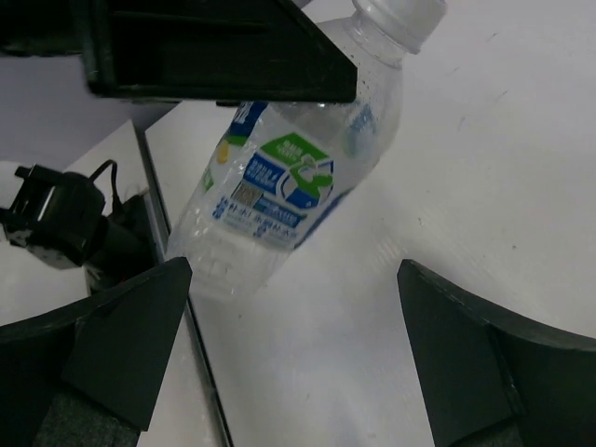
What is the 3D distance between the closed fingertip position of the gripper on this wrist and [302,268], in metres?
0.209

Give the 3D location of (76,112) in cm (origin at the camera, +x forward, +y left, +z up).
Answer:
(59.3, 37.6, 17.8)

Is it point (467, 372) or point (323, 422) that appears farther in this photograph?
point (323, 422)

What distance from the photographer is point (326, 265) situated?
347 mm

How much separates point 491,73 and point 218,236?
0.336m

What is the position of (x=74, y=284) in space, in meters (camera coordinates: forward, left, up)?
(0.496, 0.317, -0.087)

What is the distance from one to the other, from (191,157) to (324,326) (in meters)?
0.329

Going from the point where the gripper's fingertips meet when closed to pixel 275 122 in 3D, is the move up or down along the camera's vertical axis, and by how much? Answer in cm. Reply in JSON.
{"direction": "up", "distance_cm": 6.0}

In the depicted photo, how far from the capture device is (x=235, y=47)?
0.401 feet

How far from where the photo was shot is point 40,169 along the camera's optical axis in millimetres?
347

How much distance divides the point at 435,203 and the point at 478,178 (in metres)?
0.043

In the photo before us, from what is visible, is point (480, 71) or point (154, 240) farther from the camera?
point (154, 240)

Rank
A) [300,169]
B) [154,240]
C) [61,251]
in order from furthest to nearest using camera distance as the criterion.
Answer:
[154,240]
[61,251]
[300,169]

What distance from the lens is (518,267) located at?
275 mm

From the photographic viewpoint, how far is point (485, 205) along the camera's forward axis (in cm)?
30.9

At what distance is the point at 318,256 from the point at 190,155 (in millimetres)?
278

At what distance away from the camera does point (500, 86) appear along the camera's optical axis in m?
0.359

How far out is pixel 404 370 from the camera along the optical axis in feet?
0.904

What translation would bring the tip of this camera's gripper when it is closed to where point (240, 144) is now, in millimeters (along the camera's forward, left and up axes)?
(12, 23, 52)

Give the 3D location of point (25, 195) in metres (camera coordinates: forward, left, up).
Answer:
(0.334, 0.259, 0.024)

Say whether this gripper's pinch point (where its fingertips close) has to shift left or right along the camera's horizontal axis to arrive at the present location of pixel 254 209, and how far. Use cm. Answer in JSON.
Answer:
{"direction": "left", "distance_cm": 1.9}

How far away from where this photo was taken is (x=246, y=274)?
0.216 metres

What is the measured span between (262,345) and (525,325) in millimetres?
286

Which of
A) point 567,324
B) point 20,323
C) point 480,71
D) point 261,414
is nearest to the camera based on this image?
point 20,323

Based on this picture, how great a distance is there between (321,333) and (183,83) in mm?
249

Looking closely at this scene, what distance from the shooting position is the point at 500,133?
1.097 feet

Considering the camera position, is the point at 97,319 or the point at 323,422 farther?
the point at 323,422
